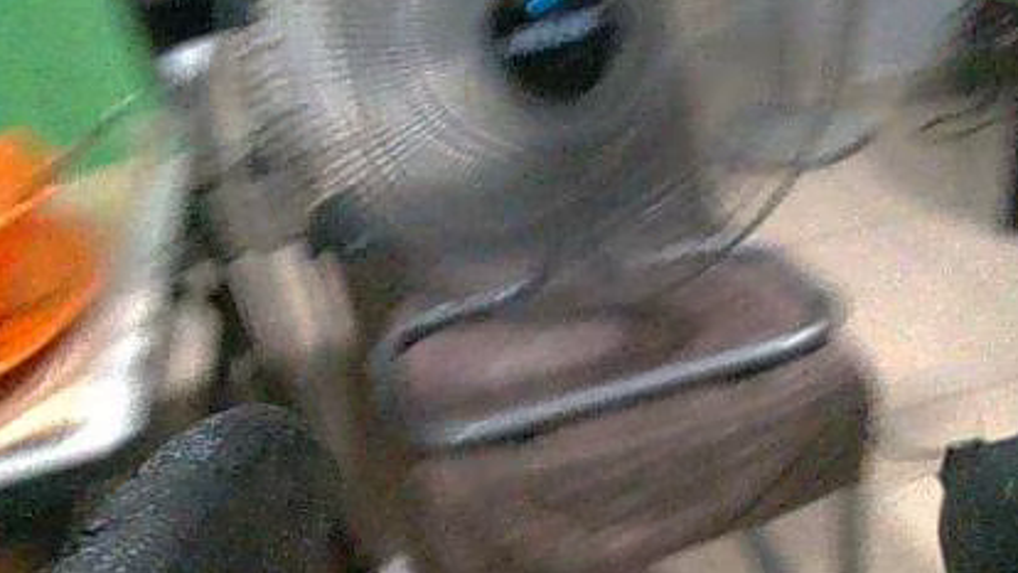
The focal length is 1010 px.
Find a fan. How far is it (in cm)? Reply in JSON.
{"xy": [552, 18], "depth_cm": 65.6}
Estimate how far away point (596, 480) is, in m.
0.737
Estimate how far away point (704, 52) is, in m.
0.684
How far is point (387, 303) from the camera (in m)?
0.908
